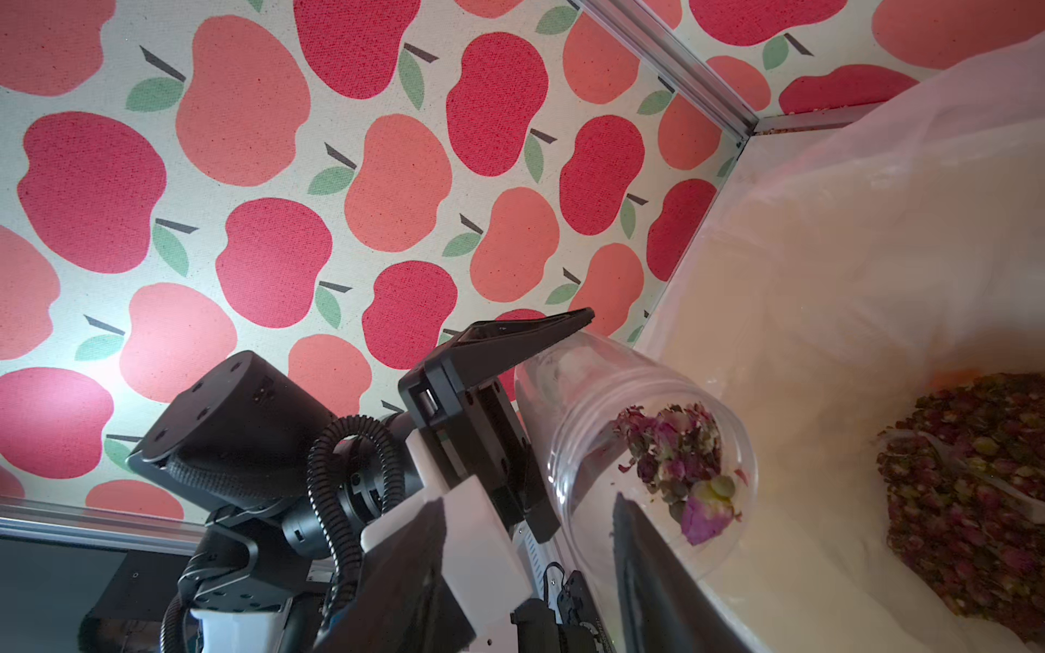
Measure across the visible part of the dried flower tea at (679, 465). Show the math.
Physical size ~ 3.1 cm
Edges: (647, 489), (720, 436)
Size in pixels = sqrt((720 - 647)**2 + (489 - 436)**2) = 90 px
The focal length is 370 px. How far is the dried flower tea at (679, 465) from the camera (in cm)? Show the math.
Depth = focal length * physical size / size in pixels = 370 * 3.1 / 90 = 12.7 cm
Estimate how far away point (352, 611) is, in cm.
6.2
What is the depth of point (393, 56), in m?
0.49
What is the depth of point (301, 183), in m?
0.51
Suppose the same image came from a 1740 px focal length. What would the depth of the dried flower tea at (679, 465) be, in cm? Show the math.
Depth = focal length * physical size / size in pixels = 1740 * 3.1 / 90 = 59.9 cm
